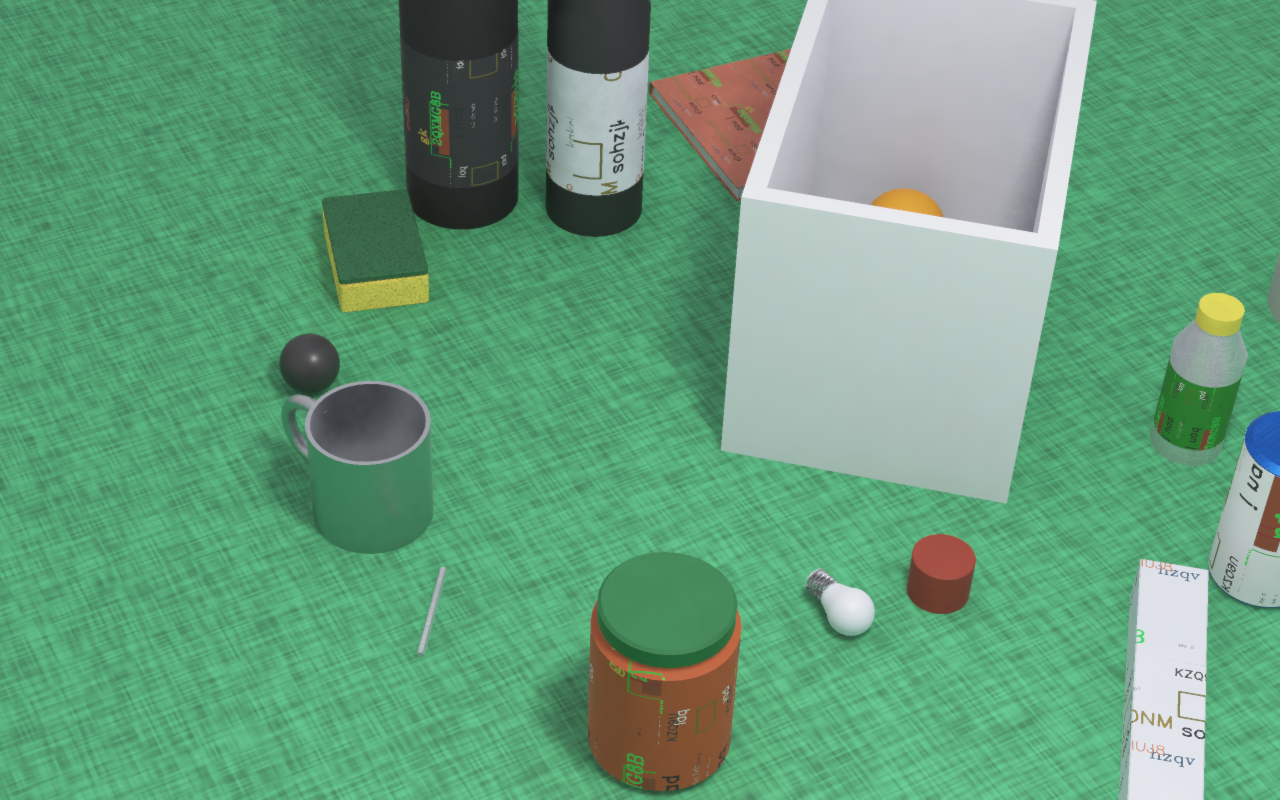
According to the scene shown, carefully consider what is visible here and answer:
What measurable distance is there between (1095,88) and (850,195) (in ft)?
0.985

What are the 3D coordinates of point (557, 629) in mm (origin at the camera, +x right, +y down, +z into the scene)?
(-53, 147, 1440)

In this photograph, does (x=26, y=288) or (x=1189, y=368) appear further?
(x=26, y=288)

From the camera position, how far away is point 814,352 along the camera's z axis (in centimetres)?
149.3

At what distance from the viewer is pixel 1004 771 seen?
136.7 cm

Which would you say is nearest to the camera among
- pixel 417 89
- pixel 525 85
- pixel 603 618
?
pixel 603 618

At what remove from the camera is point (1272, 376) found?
1650 mm

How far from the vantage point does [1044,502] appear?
1543 millimetres

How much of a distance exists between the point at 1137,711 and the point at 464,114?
669mm

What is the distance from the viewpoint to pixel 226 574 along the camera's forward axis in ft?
4.809

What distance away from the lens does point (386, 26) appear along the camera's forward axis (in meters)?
1.958

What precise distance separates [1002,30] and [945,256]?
0.286 meters

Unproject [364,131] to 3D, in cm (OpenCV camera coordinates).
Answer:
(-22.5, -21.9, 184.0)

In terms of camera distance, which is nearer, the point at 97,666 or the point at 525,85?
the point at 97,666

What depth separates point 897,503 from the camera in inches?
60.52

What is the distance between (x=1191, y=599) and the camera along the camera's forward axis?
1.426m

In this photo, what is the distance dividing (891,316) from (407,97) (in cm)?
44.5

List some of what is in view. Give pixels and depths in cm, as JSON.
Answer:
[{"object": "ball", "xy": [309, 363], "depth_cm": 157.0}, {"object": "sponge", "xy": [375, 250], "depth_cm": 167.0}]
